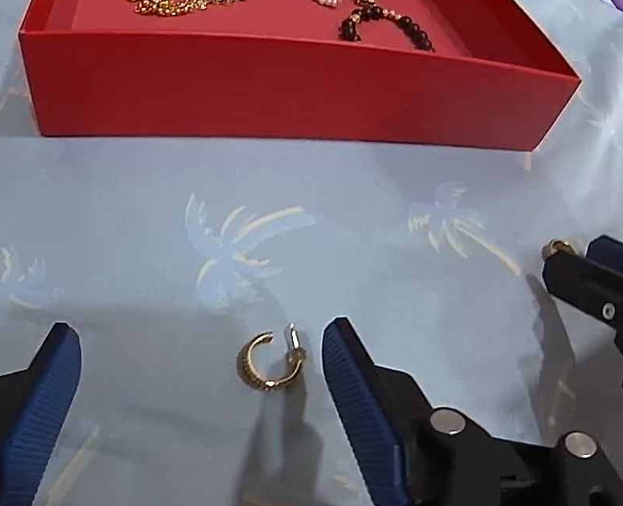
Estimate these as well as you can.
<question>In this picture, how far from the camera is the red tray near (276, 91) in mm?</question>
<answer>169</answer>
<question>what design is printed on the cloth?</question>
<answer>palm trees</answer>
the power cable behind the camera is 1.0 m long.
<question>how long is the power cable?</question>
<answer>the power cable is 1.0 m long.</answer>
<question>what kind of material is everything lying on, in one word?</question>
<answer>fabric</answer>
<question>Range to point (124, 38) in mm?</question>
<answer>135</answer>
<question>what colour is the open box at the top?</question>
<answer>bright red</answer>
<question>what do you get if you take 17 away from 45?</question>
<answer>twenty-eight</answer>
